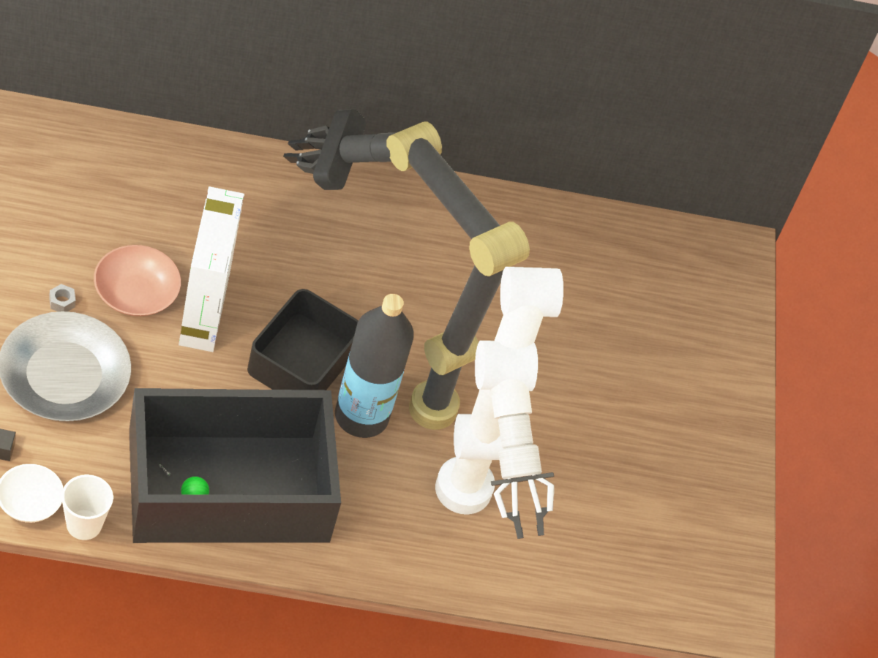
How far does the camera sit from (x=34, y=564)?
4.419 meters

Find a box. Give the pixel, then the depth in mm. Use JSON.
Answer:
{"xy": [211, 269], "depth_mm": 3659}

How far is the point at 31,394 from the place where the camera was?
146.50 inches

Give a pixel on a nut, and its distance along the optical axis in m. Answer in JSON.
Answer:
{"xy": [64, 293], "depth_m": 3.838}

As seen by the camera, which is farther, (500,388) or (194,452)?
(194,452)

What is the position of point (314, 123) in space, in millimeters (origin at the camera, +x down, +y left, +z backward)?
(-348, 211, -4065)

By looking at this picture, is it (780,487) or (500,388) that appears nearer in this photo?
(500,388)

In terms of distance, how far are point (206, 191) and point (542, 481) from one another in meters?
0.991

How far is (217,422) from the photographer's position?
3.707 m

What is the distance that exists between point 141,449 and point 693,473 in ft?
2.961

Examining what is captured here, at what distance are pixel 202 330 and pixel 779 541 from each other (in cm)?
147.1

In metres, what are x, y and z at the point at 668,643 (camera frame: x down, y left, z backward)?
(0.481, -0.351, -3.678)

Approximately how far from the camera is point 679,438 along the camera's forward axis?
3.900 m

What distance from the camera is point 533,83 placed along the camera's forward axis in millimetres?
3938

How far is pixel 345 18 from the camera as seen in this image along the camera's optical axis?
3.850 meters

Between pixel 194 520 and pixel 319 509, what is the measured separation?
18.5 centimetres

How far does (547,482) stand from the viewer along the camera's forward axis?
3.305m

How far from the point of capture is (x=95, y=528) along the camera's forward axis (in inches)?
140.75
